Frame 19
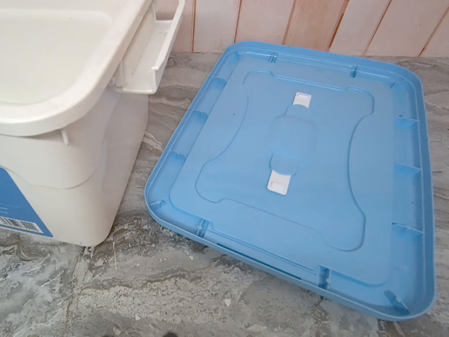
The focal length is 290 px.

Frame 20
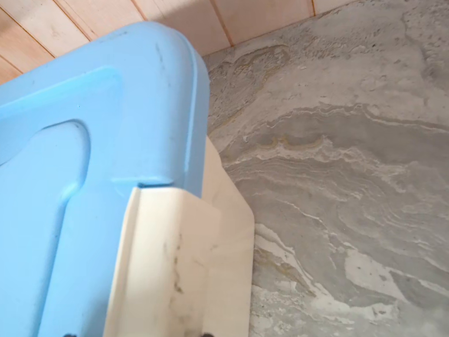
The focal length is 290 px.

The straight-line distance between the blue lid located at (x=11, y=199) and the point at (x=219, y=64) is 26.7 cm.
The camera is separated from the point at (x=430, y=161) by 24.2 cm.
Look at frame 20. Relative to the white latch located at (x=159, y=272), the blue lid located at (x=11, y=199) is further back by 4.9 cm.
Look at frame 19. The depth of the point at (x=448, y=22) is 50.0 cm.
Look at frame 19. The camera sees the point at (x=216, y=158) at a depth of 34.2 cm.
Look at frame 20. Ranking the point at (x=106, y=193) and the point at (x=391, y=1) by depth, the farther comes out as the point at (x=391, y=1).
